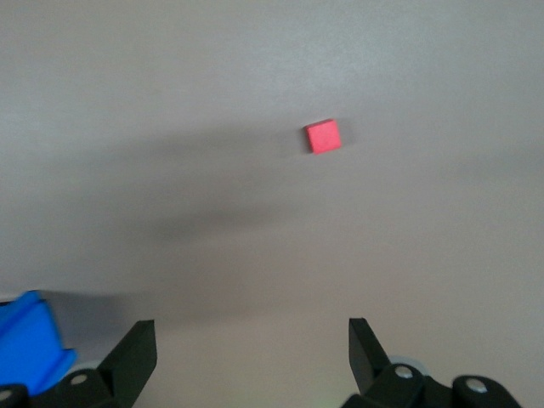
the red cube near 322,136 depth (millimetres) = 418
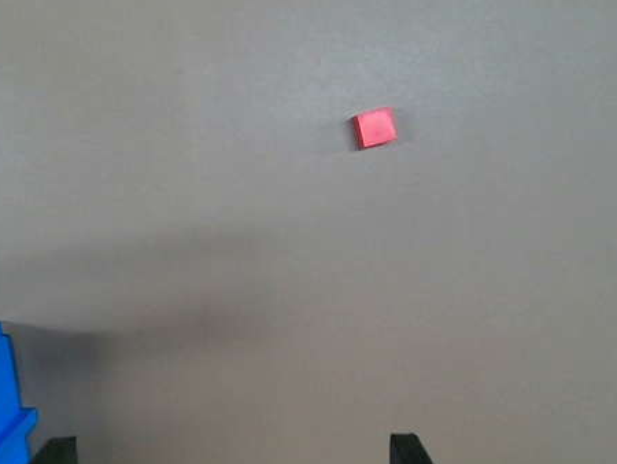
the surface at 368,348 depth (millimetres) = 639
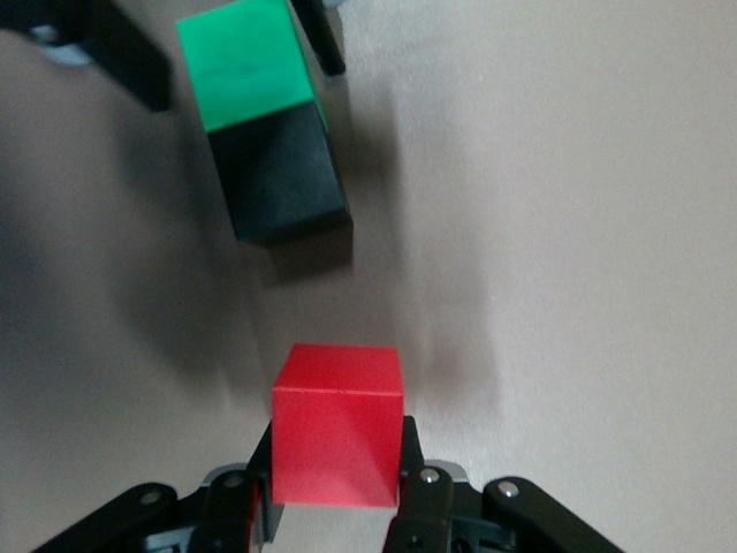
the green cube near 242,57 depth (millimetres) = 130
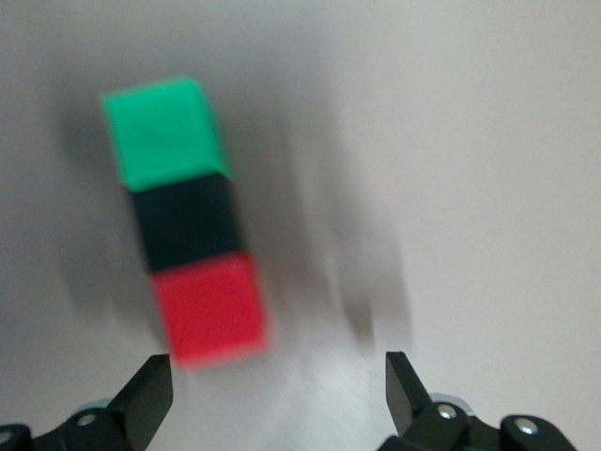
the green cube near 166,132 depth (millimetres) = 130
